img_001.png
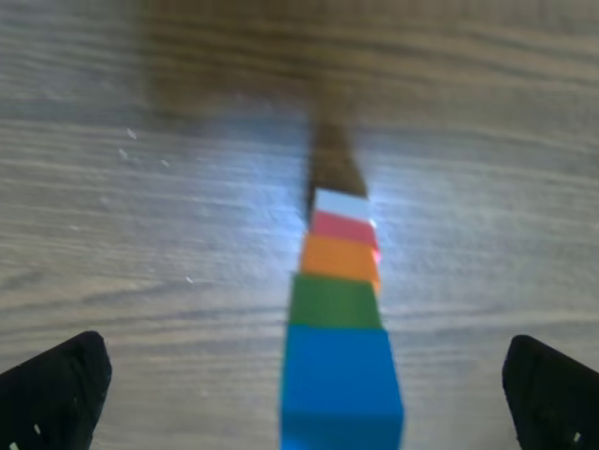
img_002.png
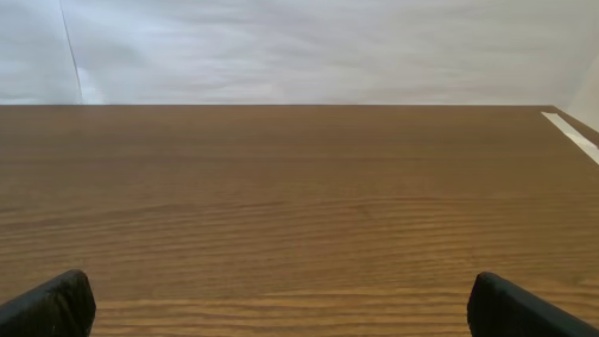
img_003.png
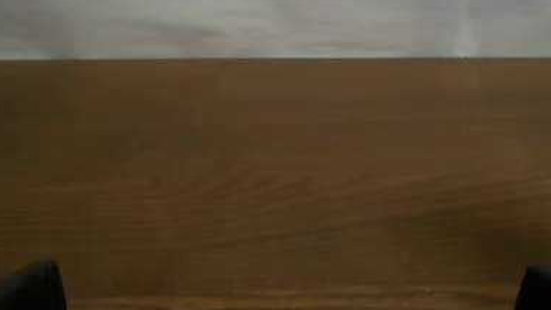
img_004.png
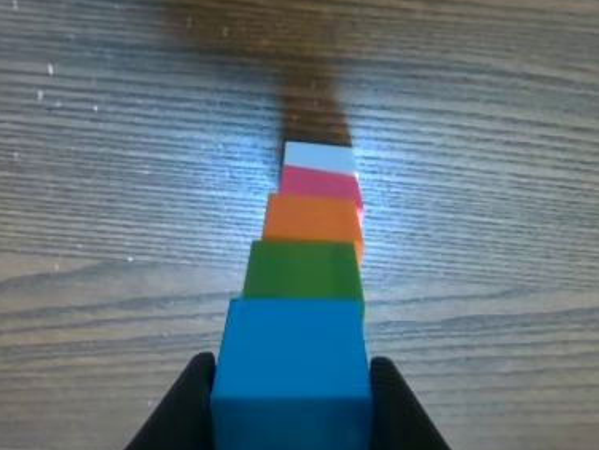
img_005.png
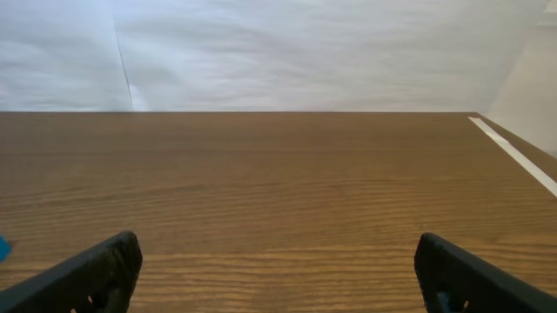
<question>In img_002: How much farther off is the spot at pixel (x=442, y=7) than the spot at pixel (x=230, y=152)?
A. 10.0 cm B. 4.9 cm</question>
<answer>A</answer>
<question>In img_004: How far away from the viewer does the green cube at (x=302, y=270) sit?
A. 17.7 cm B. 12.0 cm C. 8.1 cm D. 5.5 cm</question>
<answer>B</answer>
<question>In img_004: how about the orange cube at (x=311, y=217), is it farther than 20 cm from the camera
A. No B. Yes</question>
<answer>A</answer>
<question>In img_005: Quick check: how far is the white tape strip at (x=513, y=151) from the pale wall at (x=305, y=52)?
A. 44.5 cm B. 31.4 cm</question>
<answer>A</answer>
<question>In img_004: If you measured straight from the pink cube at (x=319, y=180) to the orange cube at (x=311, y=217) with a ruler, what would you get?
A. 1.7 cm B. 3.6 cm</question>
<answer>B</answer>
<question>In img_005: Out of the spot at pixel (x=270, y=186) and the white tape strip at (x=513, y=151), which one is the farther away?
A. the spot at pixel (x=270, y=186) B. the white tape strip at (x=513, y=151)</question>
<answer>B</answer>
